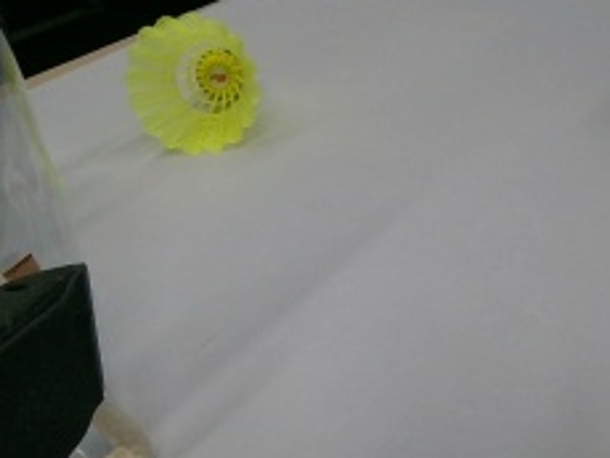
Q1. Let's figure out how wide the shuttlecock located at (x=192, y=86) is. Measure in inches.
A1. 2.5 inches

